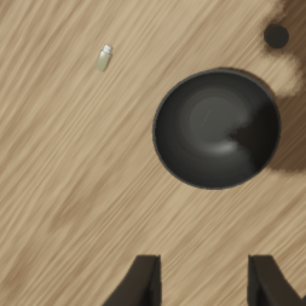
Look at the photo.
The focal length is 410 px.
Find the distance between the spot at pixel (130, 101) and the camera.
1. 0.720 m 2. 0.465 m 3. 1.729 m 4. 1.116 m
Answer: 2
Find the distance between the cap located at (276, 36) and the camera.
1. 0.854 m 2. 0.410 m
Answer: 2
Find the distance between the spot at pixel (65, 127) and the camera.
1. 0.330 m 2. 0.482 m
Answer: 2
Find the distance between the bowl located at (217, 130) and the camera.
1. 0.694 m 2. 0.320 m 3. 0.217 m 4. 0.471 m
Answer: 4
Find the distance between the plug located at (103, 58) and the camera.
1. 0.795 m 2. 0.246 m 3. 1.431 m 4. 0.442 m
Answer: 4
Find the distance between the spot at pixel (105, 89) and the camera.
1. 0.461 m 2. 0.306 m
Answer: 1
